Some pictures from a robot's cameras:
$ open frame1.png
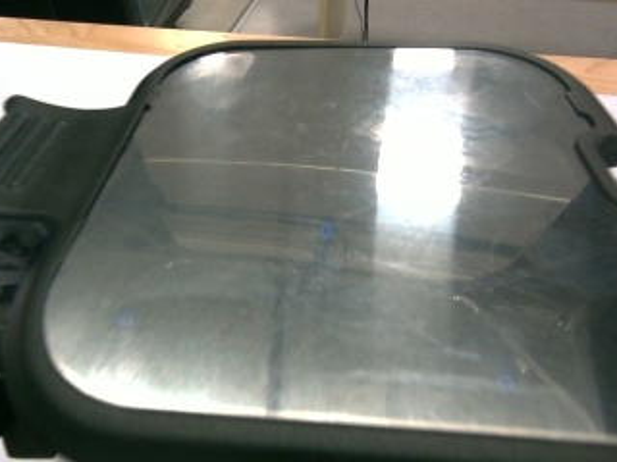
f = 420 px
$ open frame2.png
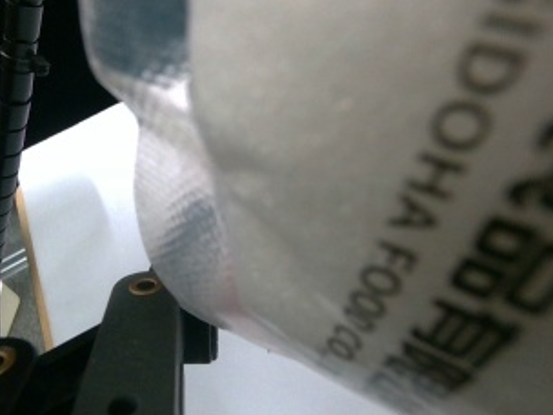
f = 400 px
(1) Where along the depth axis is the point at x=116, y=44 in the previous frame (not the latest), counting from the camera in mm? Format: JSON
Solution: {"result_mm": 284}
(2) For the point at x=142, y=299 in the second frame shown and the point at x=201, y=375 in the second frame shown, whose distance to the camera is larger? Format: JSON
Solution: {"result": "point at x=201, y=375 in the second frame shown"}
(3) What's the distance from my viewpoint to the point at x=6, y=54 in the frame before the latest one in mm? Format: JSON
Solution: {"result_mm": 257}
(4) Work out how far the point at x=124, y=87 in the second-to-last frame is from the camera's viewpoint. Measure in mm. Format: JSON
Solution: {"result_mm": 230}
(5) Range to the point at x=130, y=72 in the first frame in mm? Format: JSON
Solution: {"result_mm": 241}
